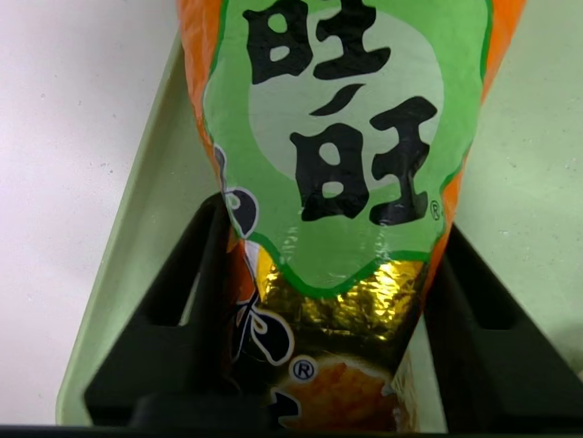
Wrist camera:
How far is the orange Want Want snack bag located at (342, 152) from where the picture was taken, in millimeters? 82 mm
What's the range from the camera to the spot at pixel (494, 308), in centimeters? 9 cm
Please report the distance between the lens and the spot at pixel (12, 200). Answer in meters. 0.16 m
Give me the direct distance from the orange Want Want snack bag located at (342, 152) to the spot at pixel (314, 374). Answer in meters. 0.05 m
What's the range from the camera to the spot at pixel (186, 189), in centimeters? 14 cm
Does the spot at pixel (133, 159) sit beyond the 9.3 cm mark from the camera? yes
